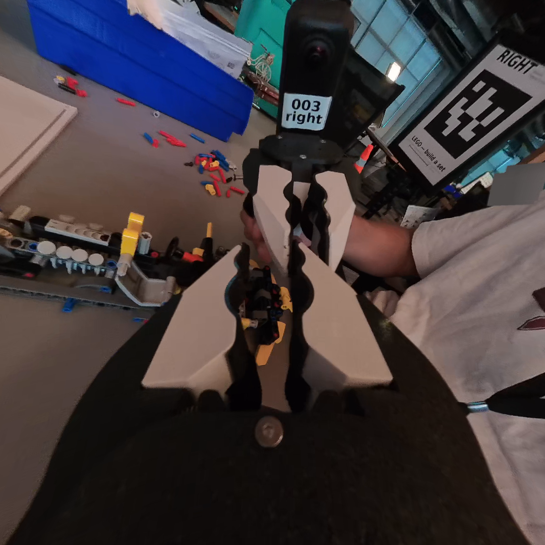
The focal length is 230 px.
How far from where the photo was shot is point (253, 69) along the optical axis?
3.311 feet

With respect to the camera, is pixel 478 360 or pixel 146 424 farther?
pixel 478 360

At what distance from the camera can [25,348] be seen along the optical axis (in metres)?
0.134

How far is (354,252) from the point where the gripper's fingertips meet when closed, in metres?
0.260

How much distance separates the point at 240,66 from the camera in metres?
0.388

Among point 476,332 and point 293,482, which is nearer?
point 293,482

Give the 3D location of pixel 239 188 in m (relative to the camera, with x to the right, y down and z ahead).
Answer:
(-0.054, -0.138, 0.377)

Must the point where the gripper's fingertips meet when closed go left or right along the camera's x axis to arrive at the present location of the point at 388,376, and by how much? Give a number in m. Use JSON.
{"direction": "right", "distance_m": 0.033}

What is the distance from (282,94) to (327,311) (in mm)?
186

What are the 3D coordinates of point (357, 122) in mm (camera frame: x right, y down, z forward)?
(395, -698, 1062)

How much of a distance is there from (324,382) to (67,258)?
6.54 inches

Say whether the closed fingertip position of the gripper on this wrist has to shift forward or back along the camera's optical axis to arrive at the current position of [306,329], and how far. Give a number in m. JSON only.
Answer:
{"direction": "back", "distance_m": 0.074}

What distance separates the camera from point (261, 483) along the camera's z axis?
0.140 feet

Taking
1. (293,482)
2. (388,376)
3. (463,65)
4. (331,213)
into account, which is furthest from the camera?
(463,65)

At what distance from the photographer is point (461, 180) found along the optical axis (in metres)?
4.158

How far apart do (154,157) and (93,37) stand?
0.163m

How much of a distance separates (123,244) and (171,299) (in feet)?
0.254

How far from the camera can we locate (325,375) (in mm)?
67

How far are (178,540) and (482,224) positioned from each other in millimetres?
467

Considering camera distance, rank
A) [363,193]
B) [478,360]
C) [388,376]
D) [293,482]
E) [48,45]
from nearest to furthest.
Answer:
[293,482], [388,376], [478,360], [48,45], [363,193]

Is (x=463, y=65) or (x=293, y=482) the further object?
(x=463, y=65)

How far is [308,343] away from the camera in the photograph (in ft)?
0.242

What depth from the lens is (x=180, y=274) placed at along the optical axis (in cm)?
18.6

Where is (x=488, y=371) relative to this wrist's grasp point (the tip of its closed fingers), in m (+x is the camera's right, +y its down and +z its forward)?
(0.240, 0.124, 0.102)

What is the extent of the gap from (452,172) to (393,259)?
39.4cm

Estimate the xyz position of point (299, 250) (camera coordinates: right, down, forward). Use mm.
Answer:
(14, -12, 122)

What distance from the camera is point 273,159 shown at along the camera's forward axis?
0.613 ft
